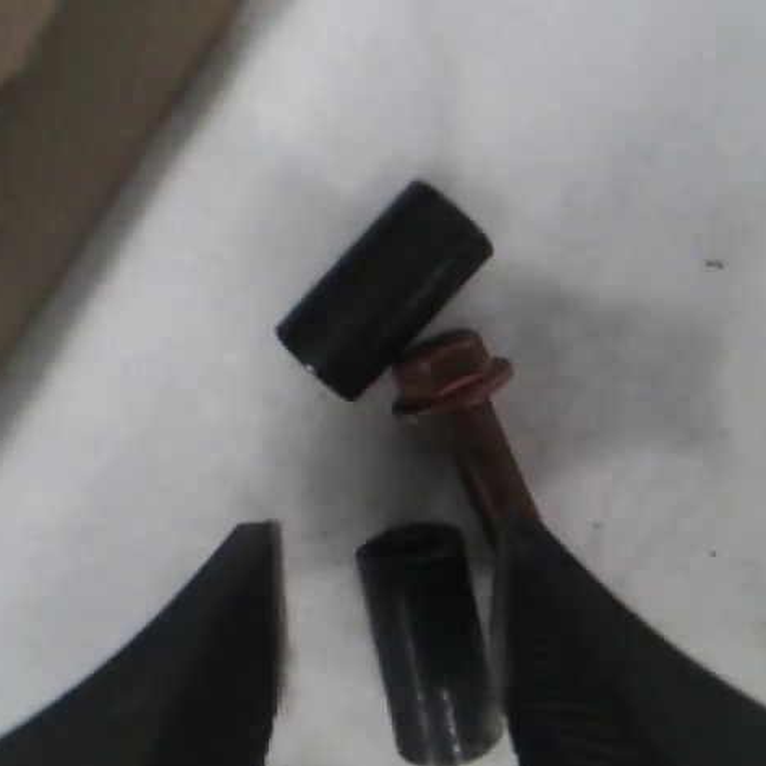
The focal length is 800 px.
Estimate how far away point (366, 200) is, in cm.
13.5
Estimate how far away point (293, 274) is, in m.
0.135
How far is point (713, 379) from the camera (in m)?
0.140
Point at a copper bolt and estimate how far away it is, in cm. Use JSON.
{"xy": [449, 376], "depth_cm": 12.7}
